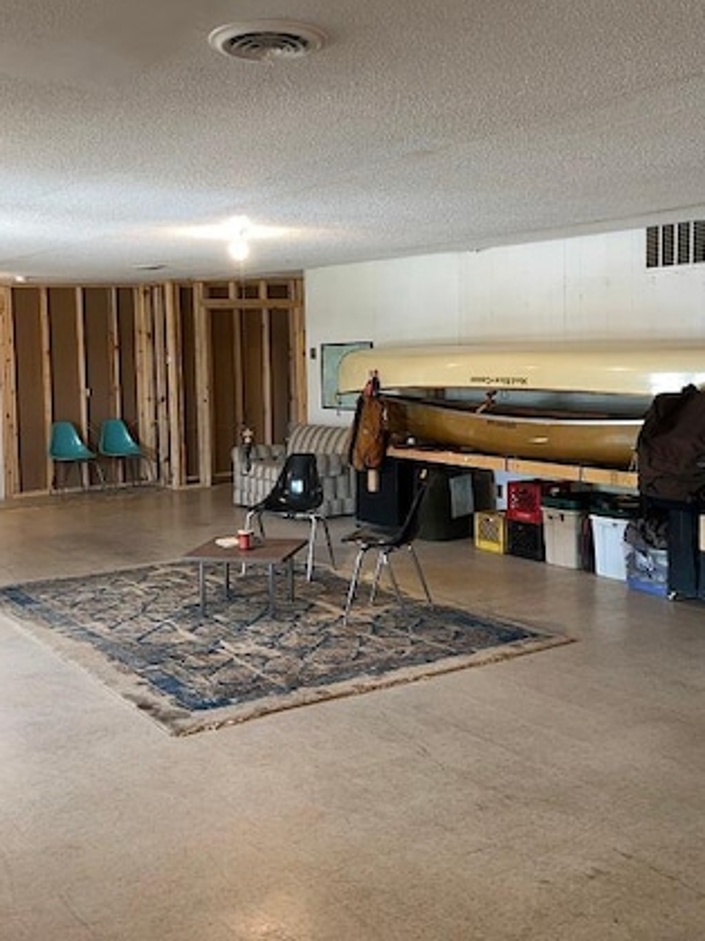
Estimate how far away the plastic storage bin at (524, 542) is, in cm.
716.0
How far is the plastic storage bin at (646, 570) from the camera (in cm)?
609.8
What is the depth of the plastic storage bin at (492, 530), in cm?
742.2
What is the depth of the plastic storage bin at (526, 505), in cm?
717.6
